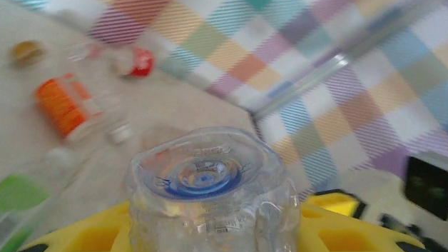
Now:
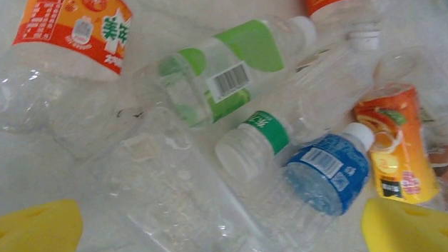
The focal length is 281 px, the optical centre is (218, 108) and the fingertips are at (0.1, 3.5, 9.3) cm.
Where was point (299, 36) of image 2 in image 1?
[57, 165]
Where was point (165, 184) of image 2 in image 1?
out of view
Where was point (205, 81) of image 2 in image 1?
out of view
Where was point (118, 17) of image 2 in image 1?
out of view
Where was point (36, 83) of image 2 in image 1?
out of view
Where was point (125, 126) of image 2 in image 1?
out of view
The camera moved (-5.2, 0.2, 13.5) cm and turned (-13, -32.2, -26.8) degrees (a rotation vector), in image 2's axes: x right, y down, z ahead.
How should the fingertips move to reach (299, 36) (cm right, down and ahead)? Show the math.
Match in image 1: (57, 165)
Lens distortion: small
Corrected for the turn = (57, 165) rotated by (13, 32.2, 26.8) degrees = (232, 64)
Disparity in x = 232 - 299 = -67 px
Pixels from centre = 232 - 218 = 14 px
Depth = (focal length * move right - pixels from centre * move ahead) / disparity = (281 * (-5.2) - 14 * 13.5) / (-67) = (-1461.2 - 189) / (-67) = -1650.2 / (-67) = 24.6 cm
Right of the camera = (x - centre x) * depth / focal length = (299 - 218) * 24.6 / 281 = 7.1 cm
Down from the camera = (y - centre y) * depth / focal length = (36 - 108) * 24.6 / 281 = -6.3 cm
Offset = (right, down, depth) - fingertips = (7.1, -6.3, 24.6) - (0.1, 3.5, 9.3) = (7.0, -9.8, 15.3) cm
Would closing now pinch that exact spot? no
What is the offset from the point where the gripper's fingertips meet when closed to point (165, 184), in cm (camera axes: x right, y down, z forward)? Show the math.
Match in image 1: out of view, so can't triangulate
Depth ~ 13.8 cm
Right of the camera = (x - centre x) * depth / focal length = (165 - 218) * 13.8 / 281 = -2.6 cm
Down from the camera = (y - centre y) * depth / focal length = (184 - 108) * 13.8 / 281 = 3.7 cm
Offset = (right, down, depth) - fingertips = (-2.6, 3.7, 13.8) - (0.1, 3.5, 9.3) = (-2.7, 0.2, 4.5) cm
Would closing now pinch that exact spot? no
